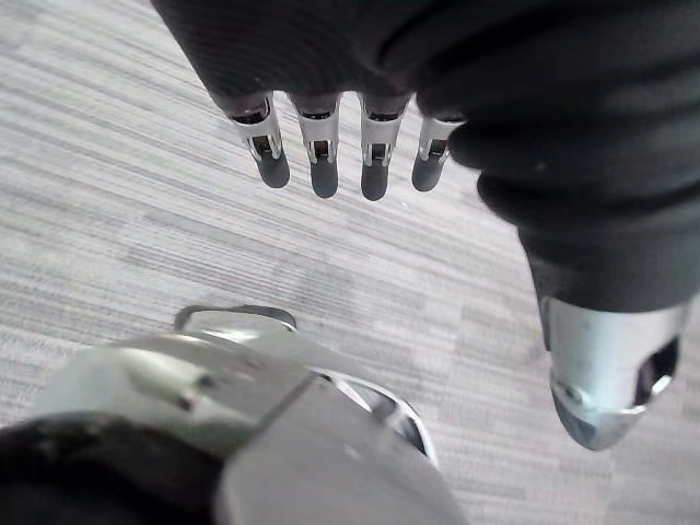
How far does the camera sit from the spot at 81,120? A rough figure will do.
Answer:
52cm
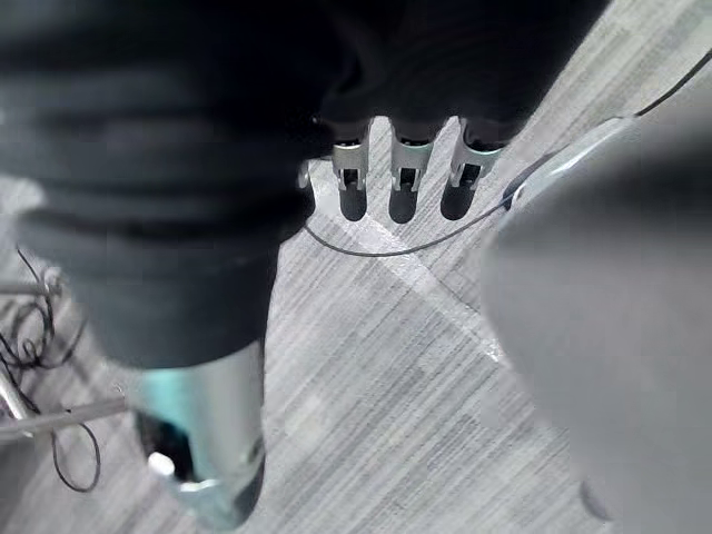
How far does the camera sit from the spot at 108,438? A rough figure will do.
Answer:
96cm
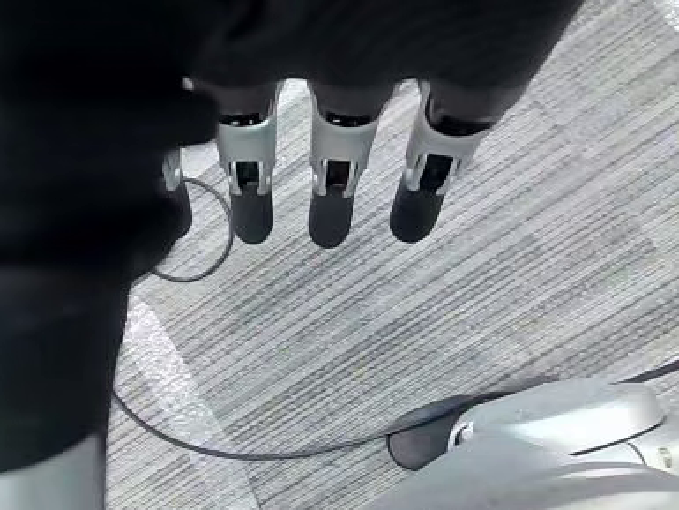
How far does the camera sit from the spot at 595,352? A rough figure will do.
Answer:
64cm
